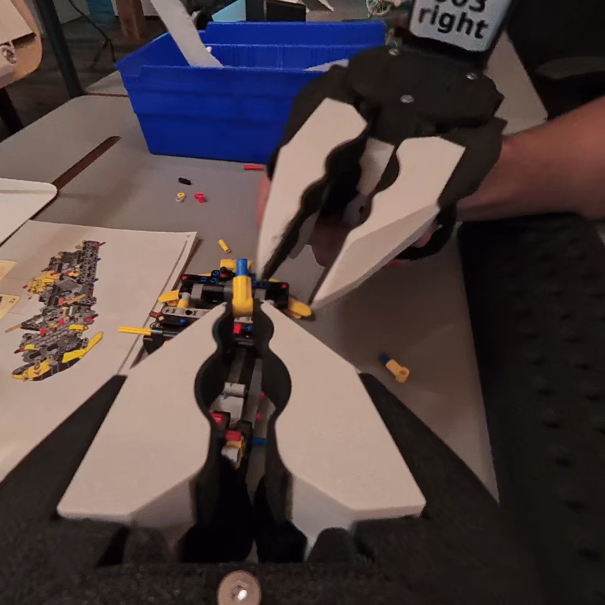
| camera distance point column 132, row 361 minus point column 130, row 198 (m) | -0.166 |
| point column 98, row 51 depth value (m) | 3.541 |
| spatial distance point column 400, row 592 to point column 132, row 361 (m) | 0.244 |
